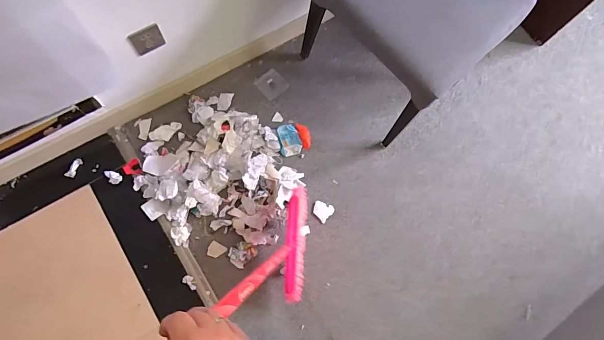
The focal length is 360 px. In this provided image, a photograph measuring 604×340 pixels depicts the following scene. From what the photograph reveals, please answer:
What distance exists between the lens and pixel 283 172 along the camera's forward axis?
4.093 feet

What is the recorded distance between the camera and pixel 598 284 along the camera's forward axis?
3.991 ft

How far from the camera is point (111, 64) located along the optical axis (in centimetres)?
108.3

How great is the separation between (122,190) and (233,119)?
0.456m

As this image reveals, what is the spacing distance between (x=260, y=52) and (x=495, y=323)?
125.2 centimetres

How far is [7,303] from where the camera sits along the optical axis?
1137 mm

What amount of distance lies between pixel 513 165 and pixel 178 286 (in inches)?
48.88

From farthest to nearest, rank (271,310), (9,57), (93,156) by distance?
(93,156) → (271,310) → (9,57)

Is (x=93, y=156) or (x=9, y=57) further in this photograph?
(x=93, y=156)

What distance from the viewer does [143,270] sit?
1.137 metres

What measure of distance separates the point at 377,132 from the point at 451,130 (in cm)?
27.9

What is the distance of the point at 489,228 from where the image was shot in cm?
124.5

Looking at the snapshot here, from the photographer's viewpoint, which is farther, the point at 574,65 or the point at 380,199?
the point at 574,65

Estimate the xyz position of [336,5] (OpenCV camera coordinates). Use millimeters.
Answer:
(96, -455, 987)

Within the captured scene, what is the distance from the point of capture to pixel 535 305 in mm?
1179

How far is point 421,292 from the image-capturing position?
1153 mm

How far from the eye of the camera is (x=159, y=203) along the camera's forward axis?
1.179m

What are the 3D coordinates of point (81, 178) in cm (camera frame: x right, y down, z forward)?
(-77.1, 2.8, 122.9)

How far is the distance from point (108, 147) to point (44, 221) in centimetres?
31.6

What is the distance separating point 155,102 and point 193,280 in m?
0.649

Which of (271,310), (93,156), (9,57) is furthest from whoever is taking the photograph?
(93,156)

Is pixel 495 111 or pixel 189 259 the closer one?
pixel 189 259

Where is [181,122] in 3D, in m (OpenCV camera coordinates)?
(-0.441, -0.175, 1.292)
